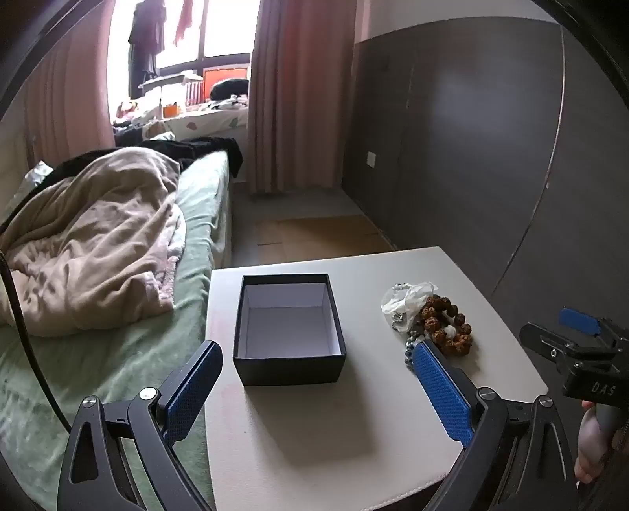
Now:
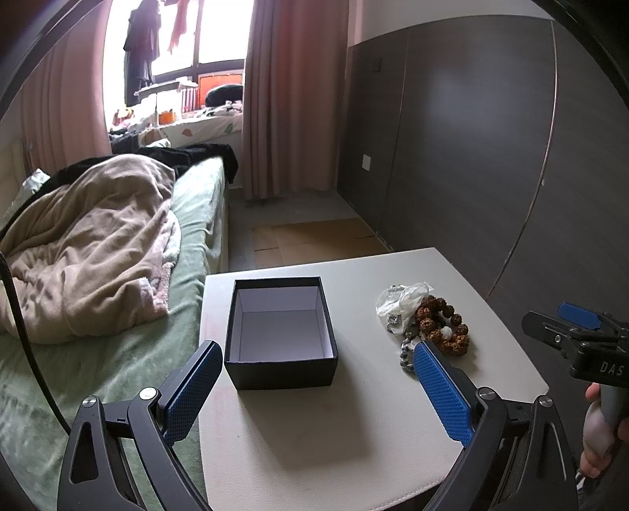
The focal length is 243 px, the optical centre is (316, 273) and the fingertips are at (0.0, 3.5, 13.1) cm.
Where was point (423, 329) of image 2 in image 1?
[428, 328]
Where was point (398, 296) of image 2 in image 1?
[404, 295]
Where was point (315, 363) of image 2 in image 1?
[323, 359]
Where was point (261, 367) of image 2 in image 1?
[269, 363]
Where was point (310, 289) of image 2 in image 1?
[317, 285]
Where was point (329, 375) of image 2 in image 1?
[335, 372]
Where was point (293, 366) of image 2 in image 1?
[300, 363]
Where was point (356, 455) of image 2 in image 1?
[361, 452]
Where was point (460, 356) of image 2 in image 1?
[463, 356]
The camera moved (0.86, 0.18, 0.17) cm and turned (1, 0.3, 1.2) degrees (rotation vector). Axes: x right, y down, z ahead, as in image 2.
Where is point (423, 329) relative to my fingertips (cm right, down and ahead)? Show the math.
In image 1: (428, 328)
Lens distortion: small
Corrected for the turn = (428, 328) rotated by (-1, -0.3, -1.2) degrees = (428, 330)
Disparity in x = 428 - 423 = 5 px, too small to triangulate
Estimated depth: about 26.7 cm
Right of the camera: about 13.0 cm
Down from the camera: about 6.8 cm
Offset = (right, down, depth) - fingertips = (13.0, 6.8, 26.7) - (0.0, 3.5, 13.1) = (13.0, 3.3, 13.6) cm
If I closed now, would that point be between the fingertips? no
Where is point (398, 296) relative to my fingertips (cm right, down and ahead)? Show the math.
In image 1: (404, 295)
Lens distortion: small
Corrected for the turn = (404, 295) rotated by (-1, -0.3, -1.2) degrees = (403, 297)
Disparity in x = 403 - 398 = 5 px, too small to triangulate
Estimated depth: about 33.5 cm
Right of the camera: about 11.9 cm
Down from the camera: about 3.4 cm
Offset = (right, down, depth) - fingertips = (11.9, 3.4, 33.5) - (0.0, 3.5, 13.1) = (11.9, -0.1, 20.4) cm
If I closed now, would that point be between the fingertips? no
